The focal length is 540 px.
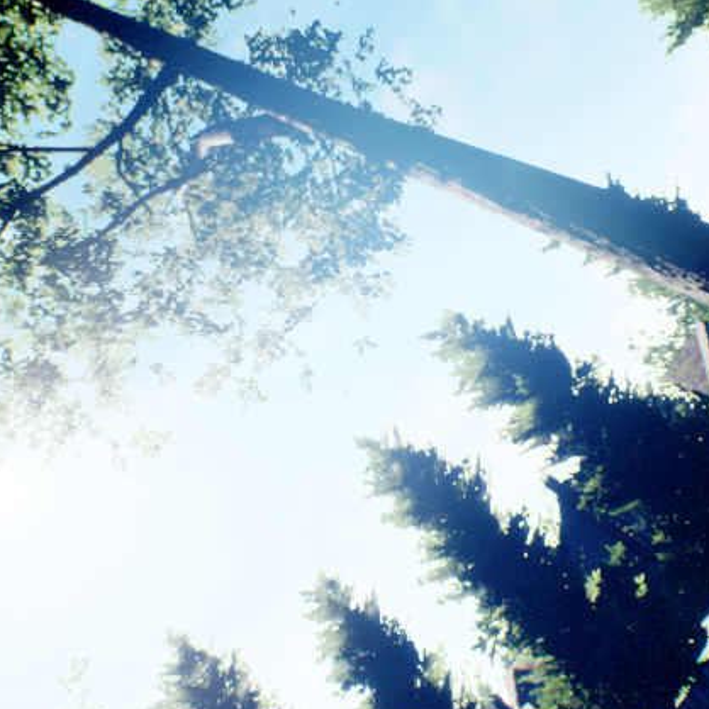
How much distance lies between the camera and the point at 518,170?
16.6 ft

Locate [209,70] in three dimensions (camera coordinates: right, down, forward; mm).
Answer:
(-1960, -3887, 7027)

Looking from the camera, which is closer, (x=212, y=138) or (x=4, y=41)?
(x=212, y=138)

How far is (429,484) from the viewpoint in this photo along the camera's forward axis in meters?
18.9

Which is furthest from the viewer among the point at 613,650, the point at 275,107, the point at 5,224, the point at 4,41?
the point at 613,650

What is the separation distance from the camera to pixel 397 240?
40.9ft

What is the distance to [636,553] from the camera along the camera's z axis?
1526 inches

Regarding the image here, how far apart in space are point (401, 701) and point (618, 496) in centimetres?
873

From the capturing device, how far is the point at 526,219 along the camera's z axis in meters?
5.07

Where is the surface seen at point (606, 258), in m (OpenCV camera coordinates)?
(2.26, -0.88, 4.72)

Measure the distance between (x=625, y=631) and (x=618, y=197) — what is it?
1358cm

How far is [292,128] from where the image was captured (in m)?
7.15

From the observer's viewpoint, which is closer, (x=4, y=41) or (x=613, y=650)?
(x=4, y=41)

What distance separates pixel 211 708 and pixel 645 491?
1575 centimetres

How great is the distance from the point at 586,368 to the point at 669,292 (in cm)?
377

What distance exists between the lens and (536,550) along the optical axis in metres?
16.5

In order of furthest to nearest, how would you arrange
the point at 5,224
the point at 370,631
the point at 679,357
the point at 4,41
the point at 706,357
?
the point at 679,357
the point at 706,357
the point at 370,631
the point at 4,41
the point at 5,224

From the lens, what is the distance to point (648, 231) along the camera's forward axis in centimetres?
437

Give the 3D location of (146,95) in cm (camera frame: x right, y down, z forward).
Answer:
(-304, -384, 767)

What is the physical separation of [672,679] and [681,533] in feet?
13.8

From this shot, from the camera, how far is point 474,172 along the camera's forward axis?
528 centimetres

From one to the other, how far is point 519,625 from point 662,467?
18.7ft

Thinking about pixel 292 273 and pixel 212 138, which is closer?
pixel 212 138
